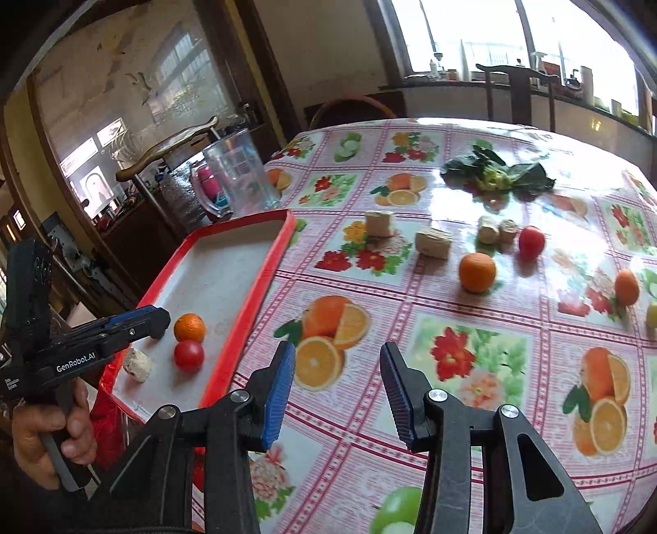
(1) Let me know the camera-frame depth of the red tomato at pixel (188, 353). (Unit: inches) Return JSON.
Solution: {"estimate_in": 7.9}
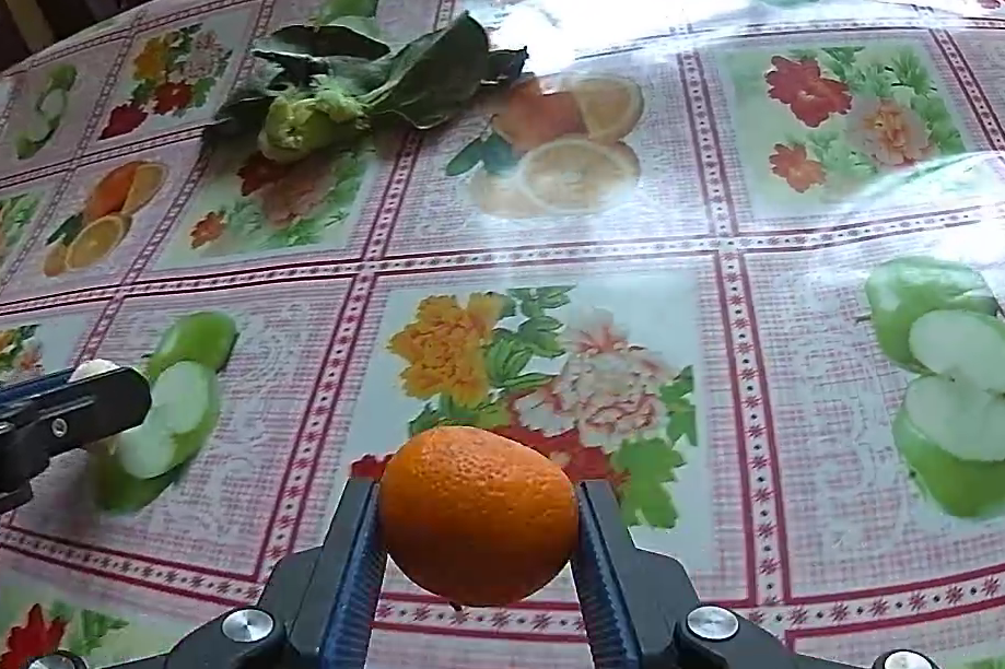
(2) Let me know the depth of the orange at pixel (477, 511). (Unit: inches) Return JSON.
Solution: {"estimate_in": 4.0}
